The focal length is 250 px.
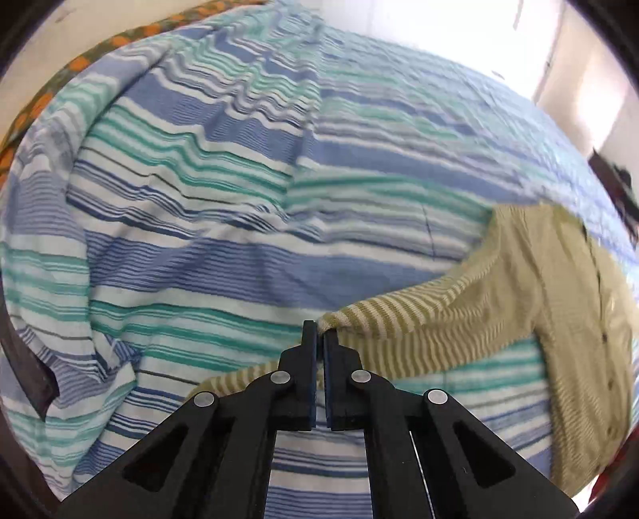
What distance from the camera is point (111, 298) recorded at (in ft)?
0.473

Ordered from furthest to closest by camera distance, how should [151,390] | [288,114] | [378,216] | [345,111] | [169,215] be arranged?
[345,111]
[288,114]
[378,216]
[169,215]
[151,390]

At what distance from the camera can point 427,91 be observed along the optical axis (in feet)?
1.580

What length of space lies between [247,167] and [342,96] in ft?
0.896

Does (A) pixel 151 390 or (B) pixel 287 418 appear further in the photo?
(A) pixel 151 390

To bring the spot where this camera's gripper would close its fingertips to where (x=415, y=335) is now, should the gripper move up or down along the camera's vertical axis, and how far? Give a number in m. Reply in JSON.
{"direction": "down", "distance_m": 0.022}

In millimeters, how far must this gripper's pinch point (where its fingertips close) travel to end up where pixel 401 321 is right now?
62

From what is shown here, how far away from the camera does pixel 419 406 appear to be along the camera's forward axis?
0.065 metres

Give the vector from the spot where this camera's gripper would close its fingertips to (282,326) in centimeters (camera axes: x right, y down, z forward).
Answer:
(-2.5, 1.2, 4.9)

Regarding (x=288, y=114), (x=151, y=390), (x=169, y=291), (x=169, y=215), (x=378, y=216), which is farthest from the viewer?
(x=288, y=114)

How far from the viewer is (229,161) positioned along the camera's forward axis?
23.7cm

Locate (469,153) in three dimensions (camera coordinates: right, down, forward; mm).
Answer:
(261, -188, 332)

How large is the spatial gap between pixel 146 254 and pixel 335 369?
0.587 ft

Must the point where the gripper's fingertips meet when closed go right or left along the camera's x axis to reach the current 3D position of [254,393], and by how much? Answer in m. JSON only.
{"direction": "left", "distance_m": 0.019}

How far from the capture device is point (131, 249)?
166 millimetres

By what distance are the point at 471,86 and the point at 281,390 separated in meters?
1.120

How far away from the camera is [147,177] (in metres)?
0.182

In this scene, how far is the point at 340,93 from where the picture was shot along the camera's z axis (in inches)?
15.20

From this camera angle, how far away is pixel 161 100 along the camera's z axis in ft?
0.637

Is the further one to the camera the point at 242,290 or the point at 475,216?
the point at 475,216

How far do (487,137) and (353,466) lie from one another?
609 millimetres

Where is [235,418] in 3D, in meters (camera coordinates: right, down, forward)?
(-0.024, 0.045, 0.059)

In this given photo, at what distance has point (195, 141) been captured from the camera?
0.215 meters

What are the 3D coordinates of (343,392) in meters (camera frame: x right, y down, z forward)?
(0.009, 0.043, 0.074)

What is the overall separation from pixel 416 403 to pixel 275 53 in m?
0.535

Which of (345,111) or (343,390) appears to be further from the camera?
(345,111)
